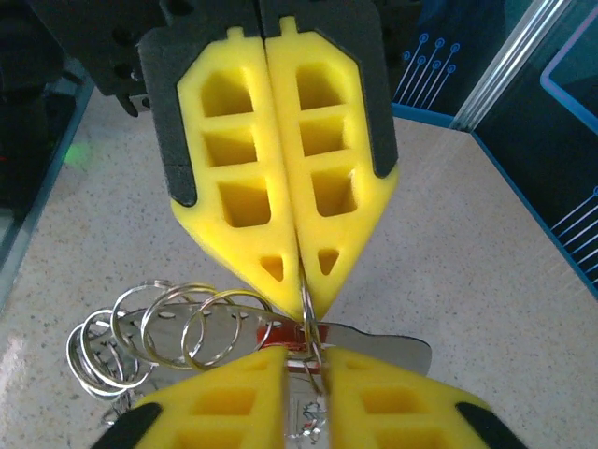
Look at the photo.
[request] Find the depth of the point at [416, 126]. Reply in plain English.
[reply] The distance between the camera and the point at [416, 126] comes out to 724 millimeters.
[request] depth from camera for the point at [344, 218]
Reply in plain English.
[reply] The depth of the point at [344, 218] is 81 millimeters.
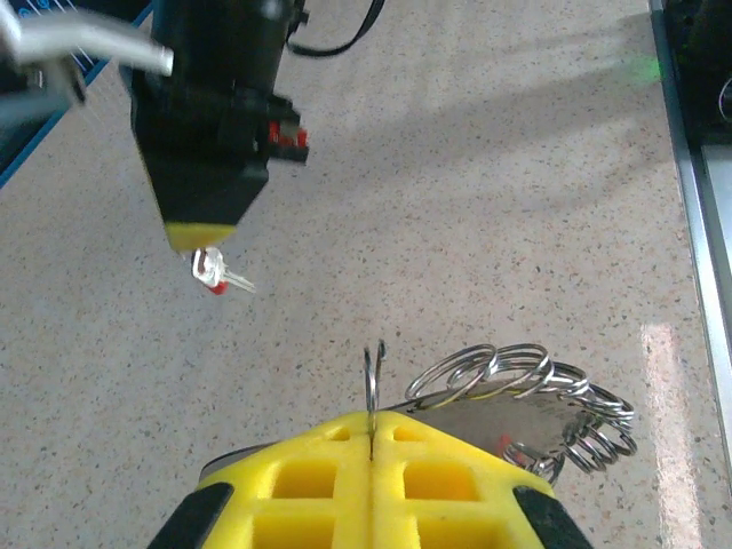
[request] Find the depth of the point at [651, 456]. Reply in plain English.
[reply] The distance between the camera and the point at [651, 456] comes out to 242 millimeters.
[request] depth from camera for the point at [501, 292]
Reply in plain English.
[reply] The depth of the point at [501, 292] is 315 millimeters.
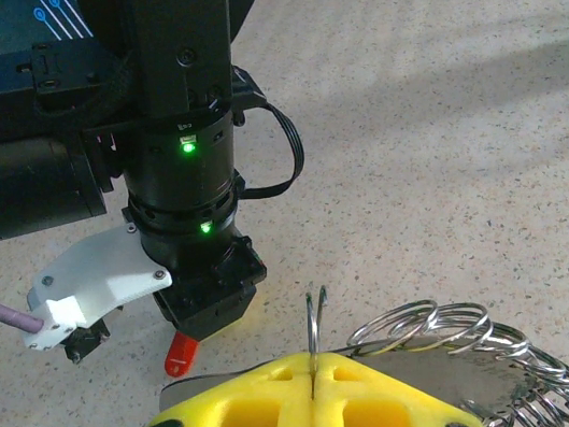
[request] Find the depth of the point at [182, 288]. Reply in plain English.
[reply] The distance between the camera and the point at [182, 288] comes out to 248 millimeters.
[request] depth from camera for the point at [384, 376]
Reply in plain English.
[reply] The depth of the point at [384, 376] is 77 millimeters.
